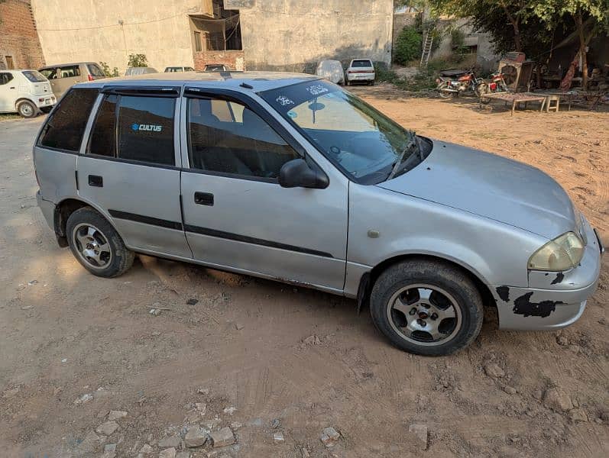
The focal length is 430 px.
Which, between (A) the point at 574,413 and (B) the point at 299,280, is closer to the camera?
(A) the point at 574,413

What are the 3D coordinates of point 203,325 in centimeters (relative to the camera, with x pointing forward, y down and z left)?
(341, 76, 79)

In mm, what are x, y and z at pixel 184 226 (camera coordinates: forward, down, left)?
(3383, -21, 934)

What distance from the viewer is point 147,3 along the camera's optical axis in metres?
27.3

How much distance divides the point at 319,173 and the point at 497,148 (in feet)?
21.9

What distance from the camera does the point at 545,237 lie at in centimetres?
249

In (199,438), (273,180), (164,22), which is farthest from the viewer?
(164,22)

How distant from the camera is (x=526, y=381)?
2.71 metres

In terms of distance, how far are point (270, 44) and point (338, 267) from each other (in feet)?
94.4

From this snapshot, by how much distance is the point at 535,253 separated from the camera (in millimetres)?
2459

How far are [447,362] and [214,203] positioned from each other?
6.43ft

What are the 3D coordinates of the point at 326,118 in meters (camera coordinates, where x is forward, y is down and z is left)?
(3.46, -0.88, -0.18)

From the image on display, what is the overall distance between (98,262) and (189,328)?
1.39 metres

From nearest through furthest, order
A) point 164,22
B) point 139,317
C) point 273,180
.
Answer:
point 273,180 → point 139,317 → point 164,22

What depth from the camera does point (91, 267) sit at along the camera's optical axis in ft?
13.7

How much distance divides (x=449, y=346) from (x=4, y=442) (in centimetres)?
269

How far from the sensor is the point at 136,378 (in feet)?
9.41

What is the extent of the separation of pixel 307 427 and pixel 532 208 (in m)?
1.90

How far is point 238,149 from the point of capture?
3127 millimetres

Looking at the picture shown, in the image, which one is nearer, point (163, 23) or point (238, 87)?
point (238, 87)

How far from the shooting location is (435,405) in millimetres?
2578

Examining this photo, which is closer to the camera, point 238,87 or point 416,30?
point 238,87

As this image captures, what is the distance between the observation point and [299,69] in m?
28.8
